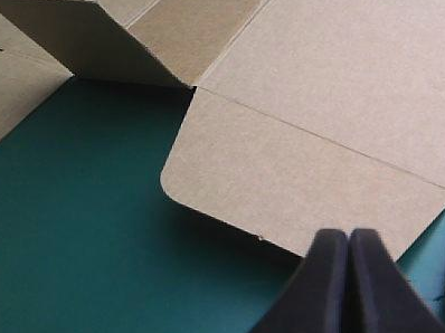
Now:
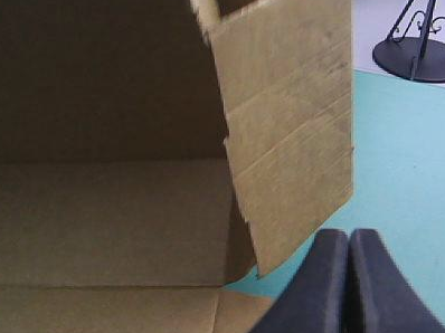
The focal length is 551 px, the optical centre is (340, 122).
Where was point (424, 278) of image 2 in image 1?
out of view
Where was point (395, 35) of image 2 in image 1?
out of view
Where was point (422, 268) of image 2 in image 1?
out of view
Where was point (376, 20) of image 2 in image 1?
out of view
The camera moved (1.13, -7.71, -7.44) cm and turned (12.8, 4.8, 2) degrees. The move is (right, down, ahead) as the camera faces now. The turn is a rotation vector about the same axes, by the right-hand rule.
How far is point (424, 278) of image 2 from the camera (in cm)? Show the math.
Match in image 1: out of view, so can't triangulate
Depth by eye: about 49.6 cm
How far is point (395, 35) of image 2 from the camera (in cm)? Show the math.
Match in image 1: out of view, so can't triangulate
Depth by eye: about 279.9 cm
